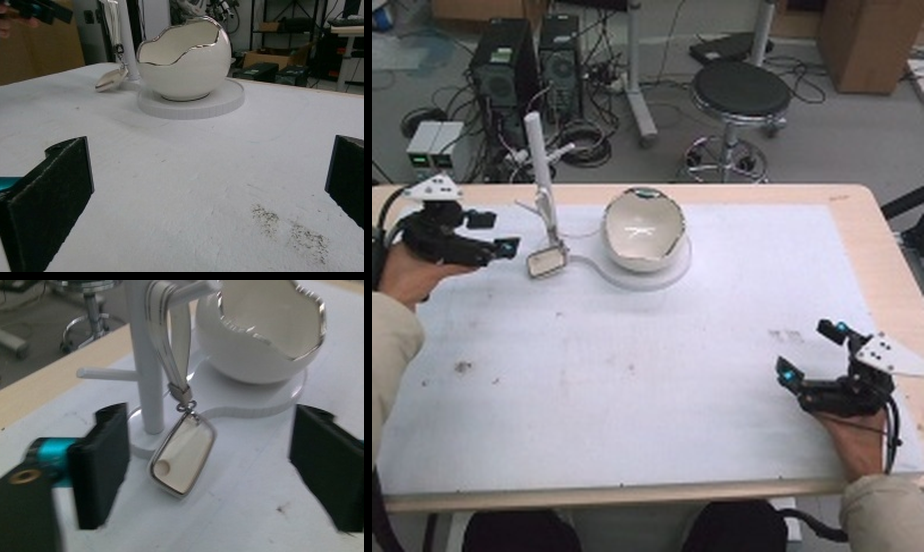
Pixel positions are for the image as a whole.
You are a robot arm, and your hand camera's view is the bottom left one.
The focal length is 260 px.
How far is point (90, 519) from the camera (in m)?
0.078
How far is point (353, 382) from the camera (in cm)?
32.3
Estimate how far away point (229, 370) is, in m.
0.255
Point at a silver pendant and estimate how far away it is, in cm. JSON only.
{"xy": [183, 454], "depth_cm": 21.5}
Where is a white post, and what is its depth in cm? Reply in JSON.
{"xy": [145, 355], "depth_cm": 17.4}
